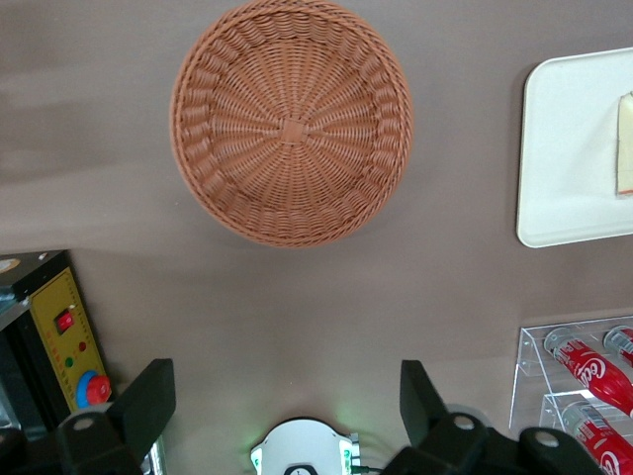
distance camera to pixel (368, 203) - 50.7cm
distance camera to pixel (487, 278) - 61.2cm
distance camera to pixel (129, 112) - 49.5cm
distance camera to the tray at (564, 149) - 54.3cm
distance camera to pixel (231, 121) - 49.5cm
distance camera to pixel (80, 225) - 54.5cm
